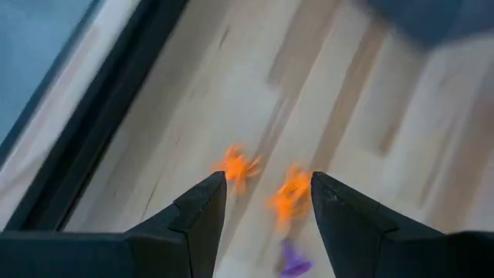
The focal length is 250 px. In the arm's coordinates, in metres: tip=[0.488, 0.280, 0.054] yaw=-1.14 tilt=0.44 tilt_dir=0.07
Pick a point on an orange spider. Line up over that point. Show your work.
Orange spider: at (289, 201)
Going straight down, the gripper lands at: (249, 175)
Gap right in the picture ≈ 0.029 m
Gap up in the picture ≈ -0.019 m
Picture right, in the arm's axes = (cos(yaw), sin(yaw)) = (cos(-1.14), sin(-1.14)) = (0.418, -0.909)
Picture up, in the arm's axes = (-sin(yaw), cos(yaw)) = (0.909, 0.418)
Move = gap right · picture right + gap up · picture up = 0.029 · (0.418, -0.909) + (-0.019) · (0.909, 0.418) = (-0.005, -0.034) m
Goal = tip + move = (0.488, 0.280) + (-0.005, -0.034) = (0.483, 0.246) m
Length of the move = √((-0.005)² + (-0.034)²) = 0.034 m
Lined up to begin with (within 0.02 m)? 0.034 ≥ 0.02, so no
